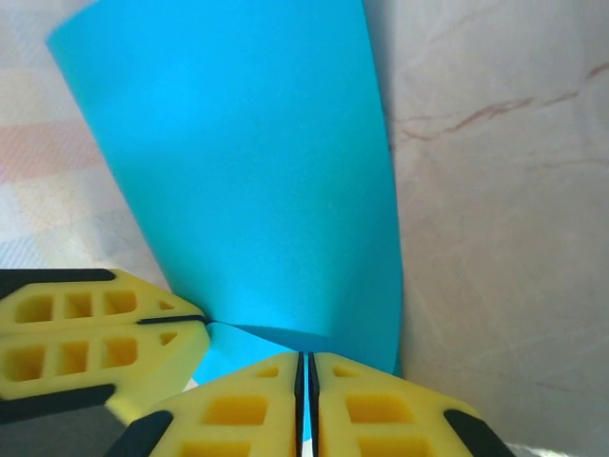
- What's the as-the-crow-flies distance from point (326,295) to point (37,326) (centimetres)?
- 8.7 cm.
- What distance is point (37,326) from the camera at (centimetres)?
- 11.0 cm.
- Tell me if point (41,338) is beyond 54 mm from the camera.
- Yes.
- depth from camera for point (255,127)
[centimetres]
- 9.0 cm.
